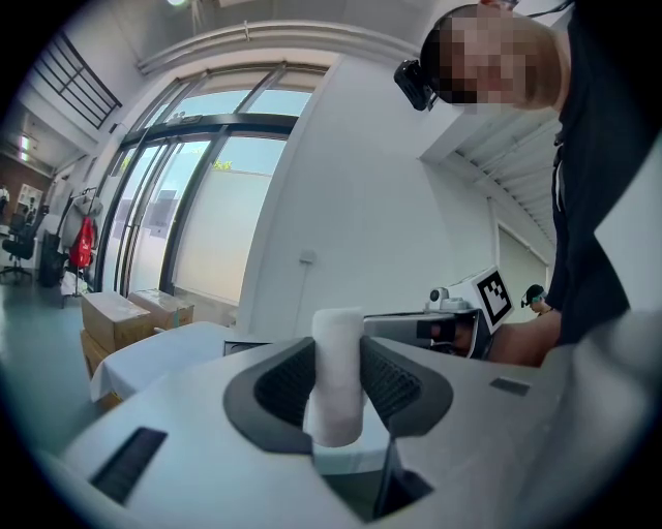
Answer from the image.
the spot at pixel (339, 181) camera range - 1051 mm
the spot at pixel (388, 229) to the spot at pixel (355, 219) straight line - 251 mm
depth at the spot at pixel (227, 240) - 1237 mm
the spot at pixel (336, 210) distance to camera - 1032 mm
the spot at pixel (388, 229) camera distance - 1068 mm
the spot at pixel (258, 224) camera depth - 941 mm
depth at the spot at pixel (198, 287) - 1172 mm
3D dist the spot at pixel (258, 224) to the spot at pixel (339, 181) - 645 mm
